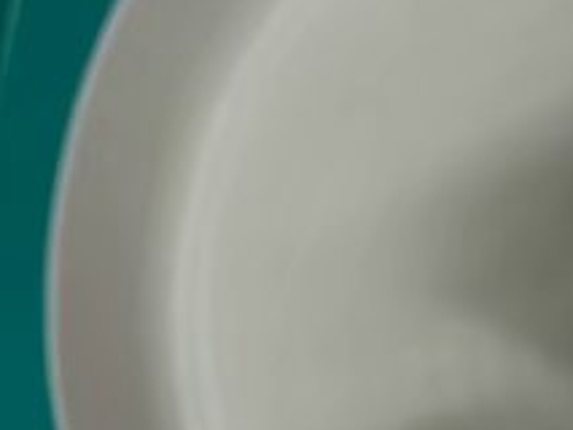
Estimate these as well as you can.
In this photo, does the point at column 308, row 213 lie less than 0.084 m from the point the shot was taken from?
Nope
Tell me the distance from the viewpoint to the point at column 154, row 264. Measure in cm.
17.1 cm
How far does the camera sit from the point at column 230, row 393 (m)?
0.163 m
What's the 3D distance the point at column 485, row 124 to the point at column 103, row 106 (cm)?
7.6 cm
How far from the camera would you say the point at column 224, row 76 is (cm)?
16.4 cm
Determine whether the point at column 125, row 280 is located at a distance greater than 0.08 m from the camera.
Yep
